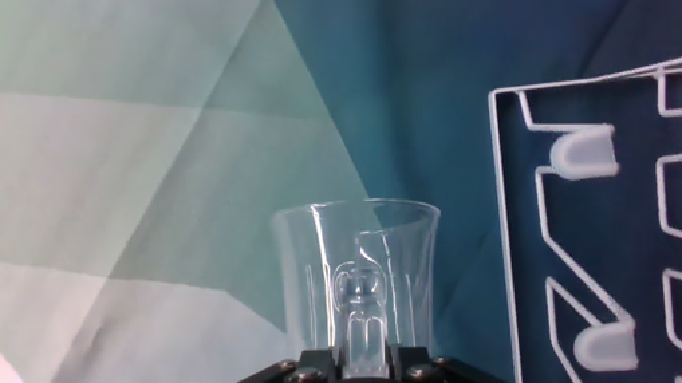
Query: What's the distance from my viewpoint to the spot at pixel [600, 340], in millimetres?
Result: about 242 millimetres
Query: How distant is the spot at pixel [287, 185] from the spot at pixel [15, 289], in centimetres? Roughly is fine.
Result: about 20 centimetres
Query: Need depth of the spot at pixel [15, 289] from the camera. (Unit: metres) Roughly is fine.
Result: about 0.42 metres
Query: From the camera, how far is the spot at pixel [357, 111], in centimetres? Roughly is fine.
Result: about 40 centimetres
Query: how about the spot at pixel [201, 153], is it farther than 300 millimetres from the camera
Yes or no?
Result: yes
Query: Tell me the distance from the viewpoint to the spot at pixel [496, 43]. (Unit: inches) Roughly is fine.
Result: about 15 inches
